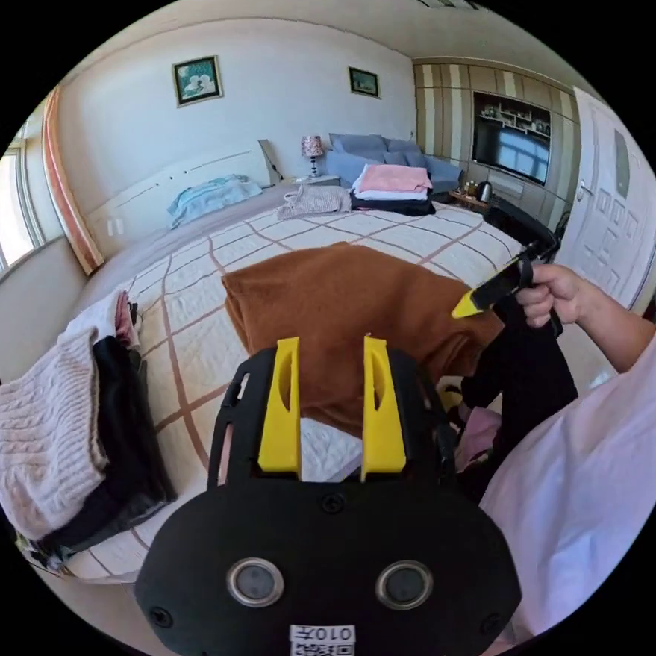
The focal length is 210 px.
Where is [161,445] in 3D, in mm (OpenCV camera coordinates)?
(-245, 168, 215)

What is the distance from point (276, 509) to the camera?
0.134 ft

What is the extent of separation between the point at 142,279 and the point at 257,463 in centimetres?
100.1

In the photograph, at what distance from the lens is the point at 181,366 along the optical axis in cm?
31.4

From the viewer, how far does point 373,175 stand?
0.804 metres

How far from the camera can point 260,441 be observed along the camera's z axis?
0.215ft

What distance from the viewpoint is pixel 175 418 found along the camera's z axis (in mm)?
244

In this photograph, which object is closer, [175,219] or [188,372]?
[188,372]

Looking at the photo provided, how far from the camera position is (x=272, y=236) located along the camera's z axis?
69.9 centimetres

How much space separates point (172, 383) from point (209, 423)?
118 mm

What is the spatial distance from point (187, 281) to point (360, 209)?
2.405 ft

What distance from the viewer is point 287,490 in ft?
0.150

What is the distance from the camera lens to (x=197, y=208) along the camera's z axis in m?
1.414

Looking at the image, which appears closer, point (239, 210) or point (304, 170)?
point (239, 210)

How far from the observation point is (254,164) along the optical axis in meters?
1.807

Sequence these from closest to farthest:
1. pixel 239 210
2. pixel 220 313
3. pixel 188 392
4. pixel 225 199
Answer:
pixel 188 392
pixel 220 313
pixel 239 210
pixel 225 199

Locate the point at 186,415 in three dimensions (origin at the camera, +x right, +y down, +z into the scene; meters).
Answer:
(-0.207, 0.125, 0.247)

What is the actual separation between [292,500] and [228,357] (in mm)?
314

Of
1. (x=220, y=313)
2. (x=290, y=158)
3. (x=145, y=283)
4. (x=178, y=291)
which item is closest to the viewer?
(x=220, y=313)

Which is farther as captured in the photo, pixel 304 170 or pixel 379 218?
pixel 304 170

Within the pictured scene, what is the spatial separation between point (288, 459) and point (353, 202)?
0.981 m

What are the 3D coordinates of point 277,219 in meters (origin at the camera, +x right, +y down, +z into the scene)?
(-0.224, -0.488, 0.858)

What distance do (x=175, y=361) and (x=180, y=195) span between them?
2111mm
